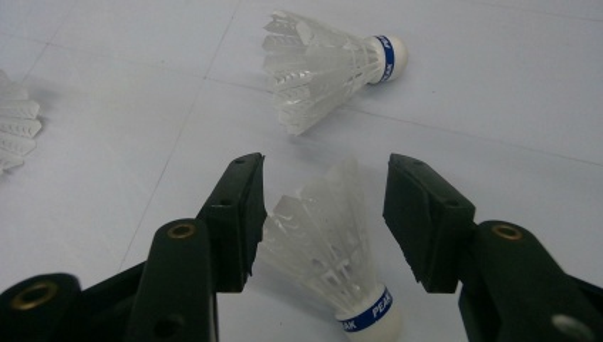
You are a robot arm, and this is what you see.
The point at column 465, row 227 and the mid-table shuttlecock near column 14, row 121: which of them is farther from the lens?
the mid-table shuttlecock near column 14, row 121

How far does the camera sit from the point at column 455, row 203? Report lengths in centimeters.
7.5 cm

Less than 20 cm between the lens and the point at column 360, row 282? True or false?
true

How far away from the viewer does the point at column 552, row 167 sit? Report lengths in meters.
0.167 m

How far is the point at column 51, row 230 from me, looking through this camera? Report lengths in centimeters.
17.0 cm

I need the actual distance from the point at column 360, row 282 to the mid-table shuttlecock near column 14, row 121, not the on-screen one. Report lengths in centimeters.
22.5 cm

